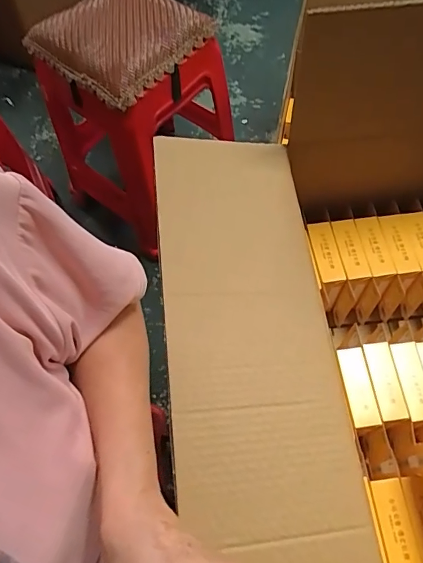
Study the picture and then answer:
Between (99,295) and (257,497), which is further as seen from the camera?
(257,497)

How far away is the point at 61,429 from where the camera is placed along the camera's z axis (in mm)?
278

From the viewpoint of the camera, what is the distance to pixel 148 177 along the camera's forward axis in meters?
1.034

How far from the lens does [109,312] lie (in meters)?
0.345

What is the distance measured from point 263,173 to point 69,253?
356 mm

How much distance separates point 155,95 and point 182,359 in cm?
70.2

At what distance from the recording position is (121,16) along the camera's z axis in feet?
3.429

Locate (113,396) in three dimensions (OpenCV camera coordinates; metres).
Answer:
(-0.072, 0.085, 0.333)

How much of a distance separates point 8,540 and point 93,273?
0.539ft

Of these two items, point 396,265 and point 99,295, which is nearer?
point 99,295

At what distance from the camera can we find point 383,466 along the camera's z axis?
0.565m

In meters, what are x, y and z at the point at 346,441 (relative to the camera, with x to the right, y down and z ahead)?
(0.129, 0.153, 0.425)

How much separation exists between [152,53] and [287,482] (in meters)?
0.882

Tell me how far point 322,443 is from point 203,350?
0.144 meters

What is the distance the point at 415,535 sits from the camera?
1.657 feet

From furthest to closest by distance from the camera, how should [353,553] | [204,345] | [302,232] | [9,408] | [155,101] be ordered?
[155,101] → [302,232] → [204,345] → [353,553] → [9,408]

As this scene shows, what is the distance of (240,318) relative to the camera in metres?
0.486

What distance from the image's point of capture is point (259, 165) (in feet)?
1.944

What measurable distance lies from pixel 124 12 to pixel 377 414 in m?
1.013

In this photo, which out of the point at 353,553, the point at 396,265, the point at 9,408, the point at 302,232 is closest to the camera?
the point at 9,408

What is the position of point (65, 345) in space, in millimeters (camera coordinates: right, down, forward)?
(-94, 42, 294)

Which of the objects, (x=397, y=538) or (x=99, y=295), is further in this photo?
(x=397, y=538)

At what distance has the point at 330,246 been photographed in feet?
2.240
